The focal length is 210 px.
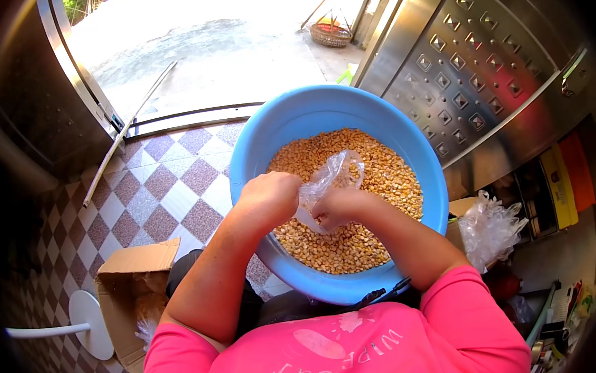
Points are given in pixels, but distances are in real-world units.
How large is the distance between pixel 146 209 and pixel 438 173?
104.3 cm

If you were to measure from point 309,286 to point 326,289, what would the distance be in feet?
0.09

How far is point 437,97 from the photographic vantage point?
574mm

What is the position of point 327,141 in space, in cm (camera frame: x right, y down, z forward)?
(7.6, -11.8, 54.5)

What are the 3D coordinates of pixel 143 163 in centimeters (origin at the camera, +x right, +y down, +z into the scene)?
(-73.9, -11.3, 81.8)

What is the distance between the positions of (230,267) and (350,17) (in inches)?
93.33

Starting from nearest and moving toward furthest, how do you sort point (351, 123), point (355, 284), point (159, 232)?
point (355, 284) < point (351, 123) < point (159, 232)

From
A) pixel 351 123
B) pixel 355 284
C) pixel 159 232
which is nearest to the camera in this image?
pixel 355 284

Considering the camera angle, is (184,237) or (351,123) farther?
(184,237)

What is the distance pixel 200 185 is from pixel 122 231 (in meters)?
0.44

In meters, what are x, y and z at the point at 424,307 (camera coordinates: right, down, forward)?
(0.192, 0.183, 0.242)

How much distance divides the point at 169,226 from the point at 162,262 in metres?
0.35

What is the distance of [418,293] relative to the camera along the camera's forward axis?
310mm

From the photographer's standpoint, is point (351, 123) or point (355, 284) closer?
point (355, 284)

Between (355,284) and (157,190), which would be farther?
(157,190)

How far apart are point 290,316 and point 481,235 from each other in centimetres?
56.1

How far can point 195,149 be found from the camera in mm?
892

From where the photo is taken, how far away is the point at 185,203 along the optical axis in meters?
0.79

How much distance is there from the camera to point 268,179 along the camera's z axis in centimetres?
30.5

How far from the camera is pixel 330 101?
1.438ft

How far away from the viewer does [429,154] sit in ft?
1.43

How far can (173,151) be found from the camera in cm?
86.7

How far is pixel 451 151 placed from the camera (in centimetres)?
63.7
